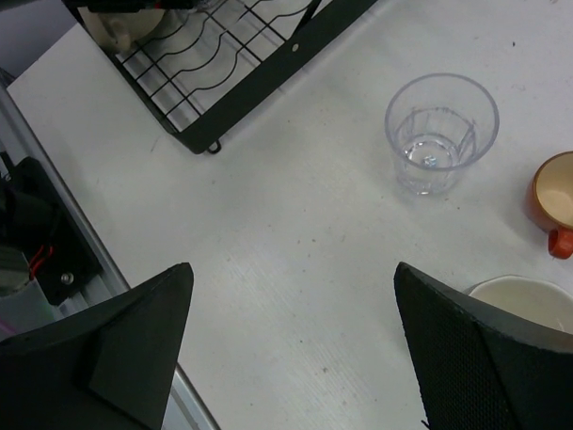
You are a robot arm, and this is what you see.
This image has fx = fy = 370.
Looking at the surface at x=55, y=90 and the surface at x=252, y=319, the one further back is the surface at x=55, y=90.
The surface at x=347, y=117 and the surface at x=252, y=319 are 23.1 centimetres apart.
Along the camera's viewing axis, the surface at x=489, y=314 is 8.8 centimetres out.
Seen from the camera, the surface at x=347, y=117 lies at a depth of 39.4 centimetres.
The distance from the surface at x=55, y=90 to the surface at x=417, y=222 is 50.6 centimetres.
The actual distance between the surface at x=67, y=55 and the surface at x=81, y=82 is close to 6.0 centimetres.
